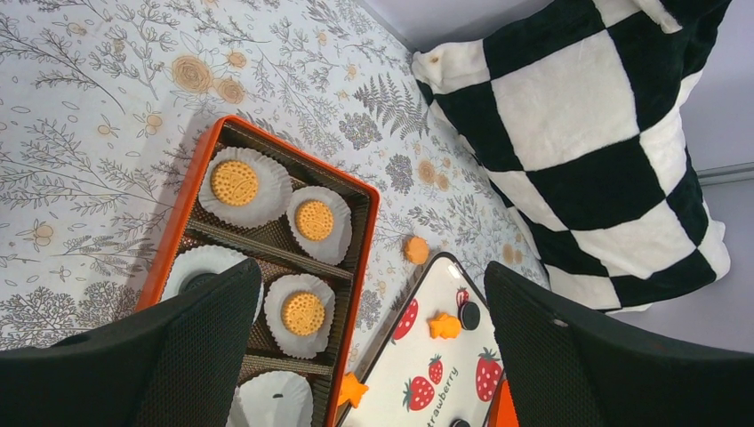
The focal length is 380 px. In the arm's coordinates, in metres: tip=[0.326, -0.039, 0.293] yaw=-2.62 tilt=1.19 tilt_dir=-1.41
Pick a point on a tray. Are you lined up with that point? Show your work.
Tray: at (195, 229)
Where the gripper would land if it went straight down: (177, 278)
Error right in the image ≈ 0.000 m
Error up in the image ≈ 0.043 m
Image right, in the arm's axes = (cos(yaw), sin(yaw)) = (cos(-2.62), sin(-2.62)) = (-0.867, -0.498)
Image up, in the arm's axes = (-sin(yaw), cos(yaw)) = (0.498, -0.867)
Move = error right × image right + error up × image up = 0.000 × (-0.867, -0.498) + 0.043 × (0.498, -0.867) = (0.021, -0.037) m
Target = tip + move = (0.326, -0.039) + (0.021, -0.037) = (0.347, -0.076) m
Length of the move = √(0.021² + (-0.037)²) = 0.043 m
Lined up (within 0.02 m)? 0.043 ≥ 0.02, so no
